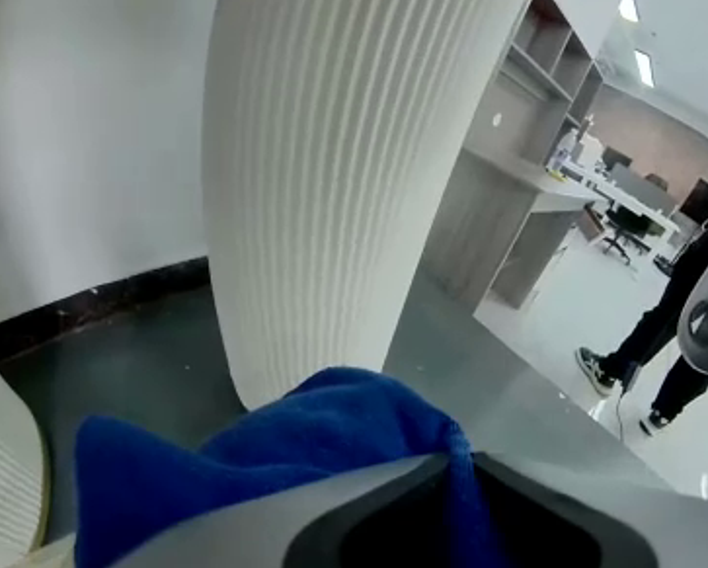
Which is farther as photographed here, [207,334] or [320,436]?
[207,334]

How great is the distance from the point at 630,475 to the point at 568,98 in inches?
56.02

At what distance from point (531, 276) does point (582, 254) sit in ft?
5.599

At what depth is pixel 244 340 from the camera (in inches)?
15.67

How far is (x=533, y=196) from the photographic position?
68.6 cm

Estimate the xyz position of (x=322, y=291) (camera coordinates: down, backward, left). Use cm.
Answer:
(0.8, -33.3, 3.4)

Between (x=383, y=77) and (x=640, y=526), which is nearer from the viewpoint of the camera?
(x=640, y=526)

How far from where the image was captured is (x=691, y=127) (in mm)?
2220

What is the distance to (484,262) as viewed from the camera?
2.895 feet

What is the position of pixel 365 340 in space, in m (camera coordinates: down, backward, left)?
(0.078, -0.412, -0.014)

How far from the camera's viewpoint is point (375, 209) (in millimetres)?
282

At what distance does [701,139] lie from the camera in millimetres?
2136

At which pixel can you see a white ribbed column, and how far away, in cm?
(361, 100), 21.4 cm

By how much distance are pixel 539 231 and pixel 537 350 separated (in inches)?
24.03

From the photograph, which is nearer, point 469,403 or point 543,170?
point 469,403

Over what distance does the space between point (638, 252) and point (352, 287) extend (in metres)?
4.481

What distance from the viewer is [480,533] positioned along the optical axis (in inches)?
2.90

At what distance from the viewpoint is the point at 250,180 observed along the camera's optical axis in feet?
0.855
